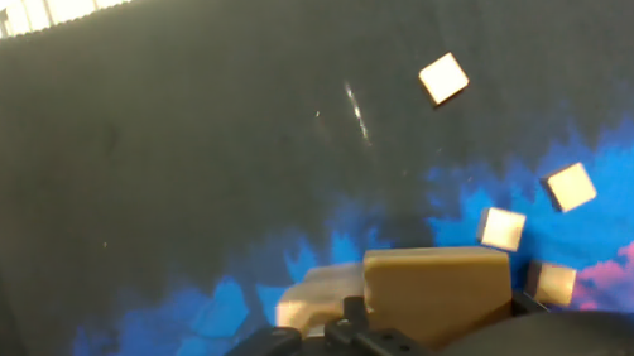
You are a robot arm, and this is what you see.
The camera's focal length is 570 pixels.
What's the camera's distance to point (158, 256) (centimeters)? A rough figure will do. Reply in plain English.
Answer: The image puts point (158, 256) at a depth of 52 cm.
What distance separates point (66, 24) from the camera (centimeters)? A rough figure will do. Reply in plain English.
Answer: The range from the camera to point (66, 24) is 53 cm.
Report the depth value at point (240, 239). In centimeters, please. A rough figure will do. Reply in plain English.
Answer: The camera sees point (240, 239) at a depth of 52 cm.
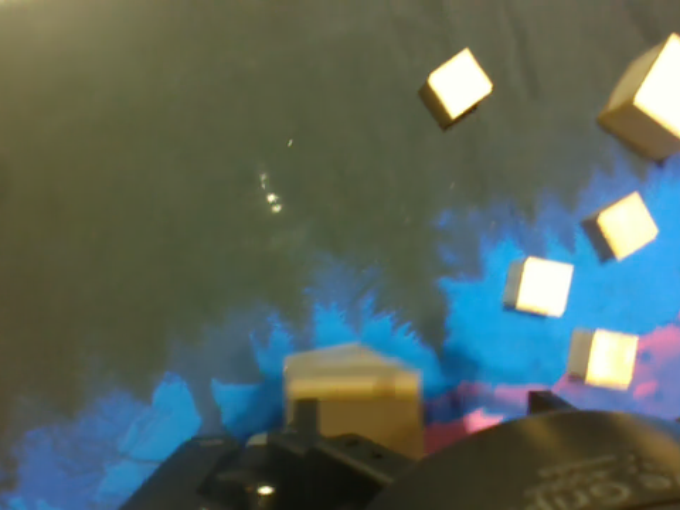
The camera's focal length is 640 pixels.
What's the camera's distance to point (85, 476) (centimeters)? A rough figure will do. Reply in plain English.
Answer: The image puts point (85, 476) at a depth of 41 cm.
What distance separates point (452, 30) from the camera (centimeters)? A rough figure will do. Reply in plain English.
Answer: The range from the camera to point (452, 30) is 44 cm.
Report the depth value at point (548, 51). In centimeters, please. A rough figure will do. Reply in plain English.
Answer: The camera sees point (548, 51) at a depth of 45 cm.
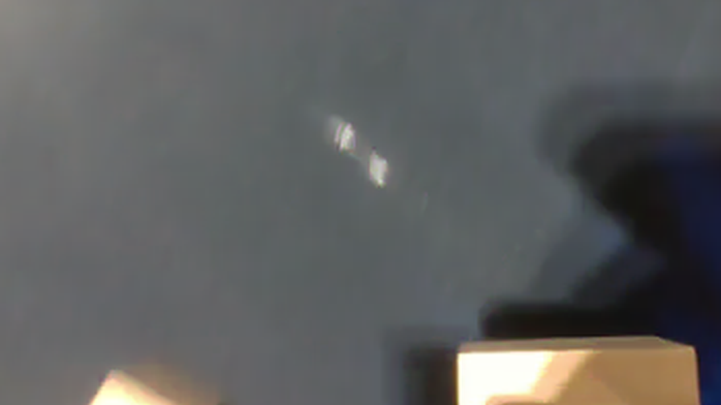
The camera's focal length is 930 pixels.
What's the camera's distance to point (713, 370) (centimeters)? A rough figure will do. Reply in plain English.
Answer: The image puts point (713, 370) at a depth of 33 cm.
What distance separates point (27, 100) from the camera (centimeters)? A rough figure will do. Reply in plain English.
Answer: The range from the camera to point (27, 100) is 36 cm.
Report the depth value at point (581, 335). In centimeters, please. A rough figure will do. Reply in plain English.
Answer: The camera sees point (581, 335) at a depth of 34 cm.
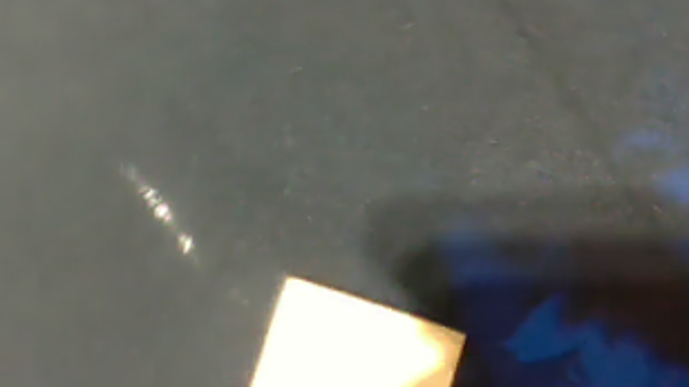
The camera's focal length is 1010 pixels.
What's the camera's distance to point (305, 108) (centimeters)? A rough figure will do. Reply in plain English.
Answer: The image puts point (305, 108) at a depth of 32 cm.
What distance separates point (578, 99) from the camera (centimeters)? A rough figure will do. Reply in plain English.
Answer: The range from the camera to point (578, 99) is 33 cm.
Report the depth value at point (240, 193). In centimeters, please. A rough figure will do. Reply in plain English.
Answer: The camera sees point (240, 193) at a depth of 32 cm.
